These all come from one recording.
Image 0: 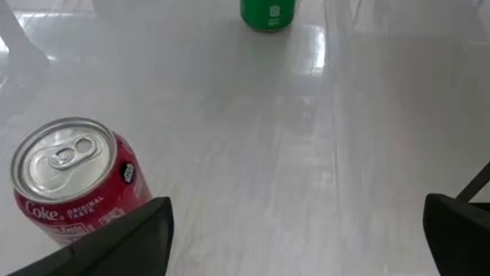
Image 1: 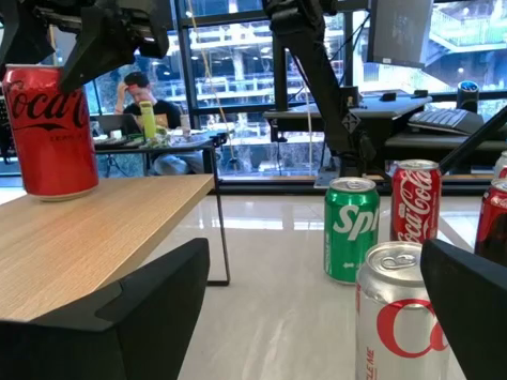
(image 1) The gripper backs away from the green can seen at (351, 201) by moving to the left.
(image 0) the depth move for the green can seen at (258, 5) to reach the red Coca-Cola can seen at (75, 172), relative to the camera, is closer
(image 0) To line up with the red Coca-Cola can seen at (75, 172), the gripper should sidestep left.
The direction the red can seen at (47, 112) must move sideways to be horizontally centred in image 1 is right.
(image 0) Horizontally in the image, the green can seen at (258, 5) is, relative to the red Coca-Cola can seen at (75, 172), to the right.
